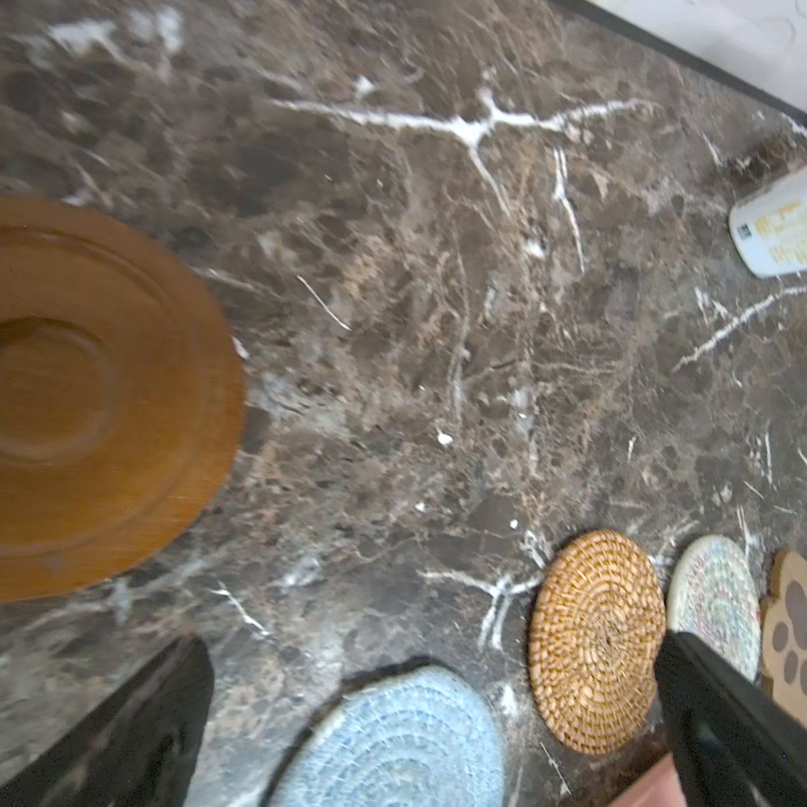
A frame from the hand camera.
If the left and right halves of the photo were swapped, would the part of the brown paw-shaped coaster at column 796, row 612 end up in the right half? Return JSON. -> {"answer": "no"}
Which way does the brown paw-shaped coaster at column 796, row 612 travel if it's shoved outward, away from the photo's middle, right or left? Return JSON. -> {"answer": "right"}
